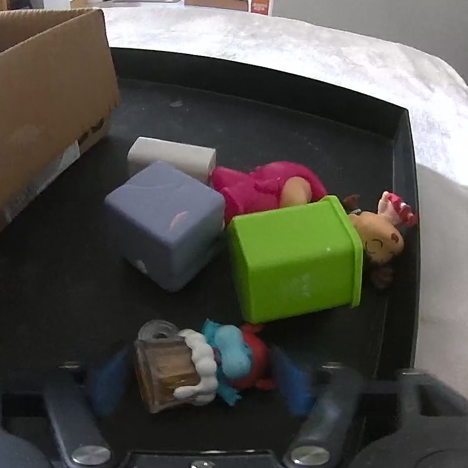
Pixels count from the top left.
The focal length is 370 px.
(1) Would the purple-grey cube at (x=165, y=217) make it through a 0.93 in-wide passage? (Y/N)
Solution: N
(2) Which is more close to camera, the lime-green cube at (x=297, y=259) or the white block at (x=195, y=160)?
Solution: The lime-green cube
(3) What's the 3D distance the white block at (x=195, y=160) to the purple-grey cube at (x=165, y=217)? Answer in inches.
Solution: 2.0 in
